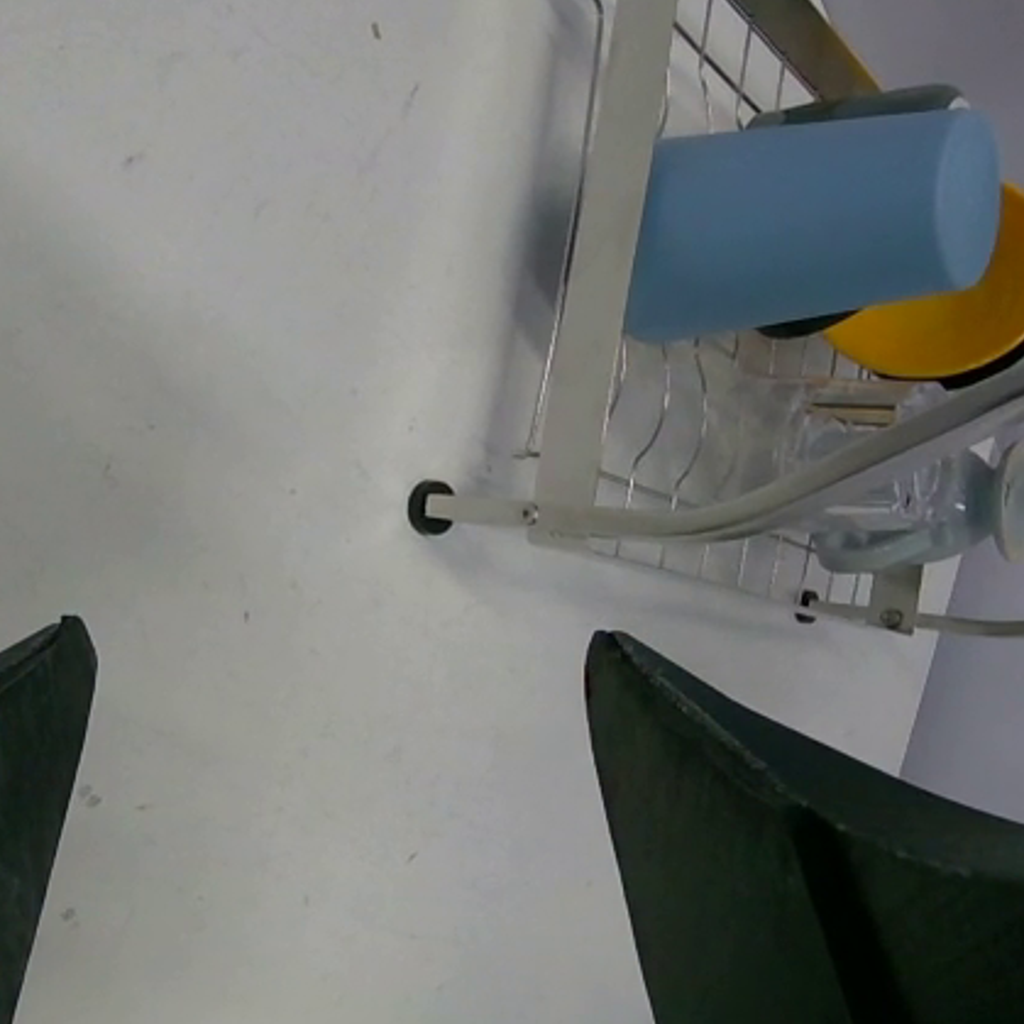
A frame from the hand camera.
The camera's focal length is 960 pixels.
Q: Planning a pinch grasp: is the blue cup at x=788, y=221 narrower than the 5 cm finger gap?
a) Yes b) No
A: b) No
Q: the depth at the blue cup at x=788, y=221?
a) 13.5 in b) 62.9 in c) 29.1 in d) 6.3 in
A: a) 13.5 in
